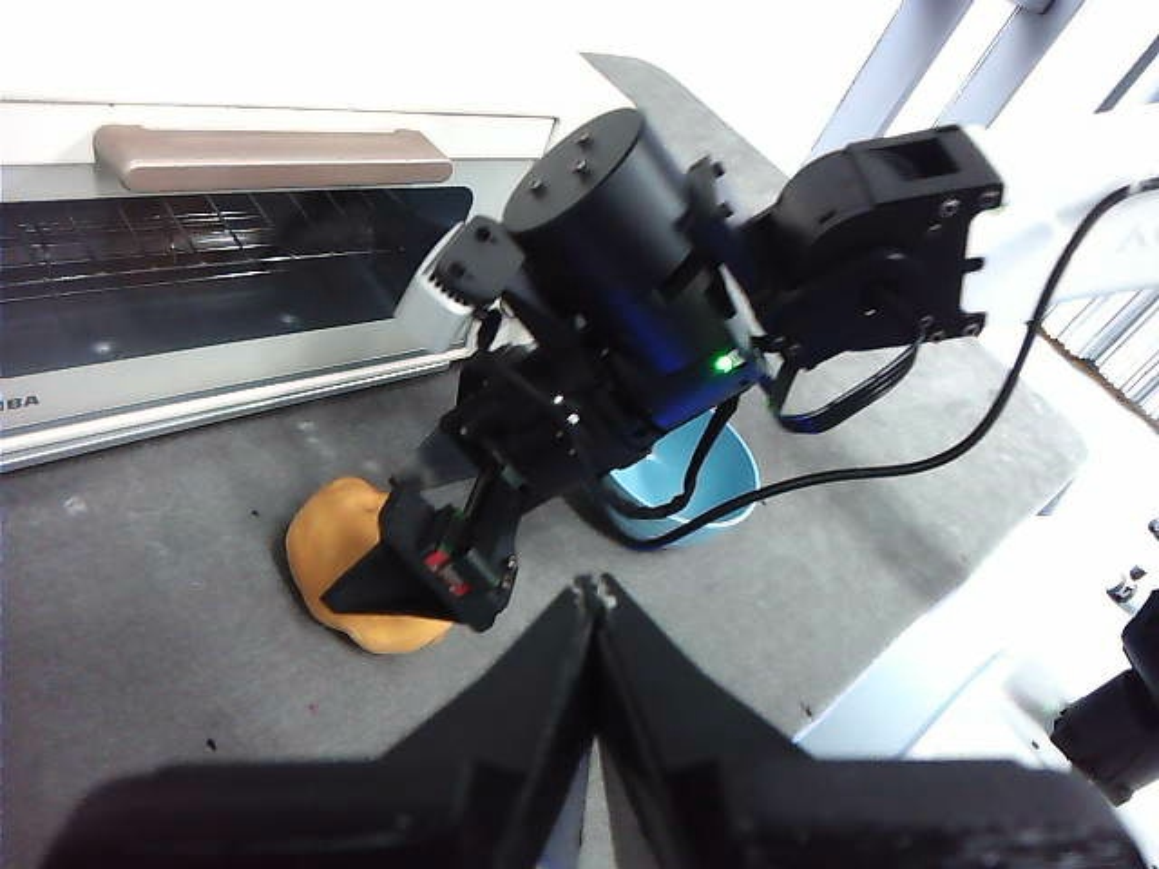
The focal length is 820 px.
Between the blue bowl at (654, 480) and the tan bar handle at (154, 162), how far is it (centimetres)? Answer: 36.1 cm.
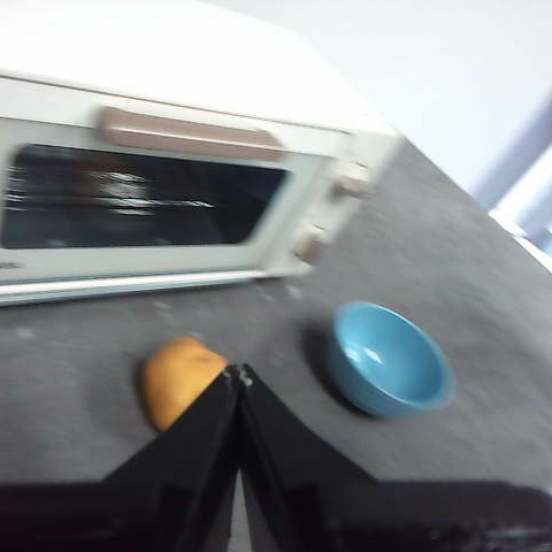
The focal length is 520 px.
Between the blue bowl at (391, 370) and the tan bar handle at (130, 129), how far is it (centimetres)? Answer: 36.4 cm.
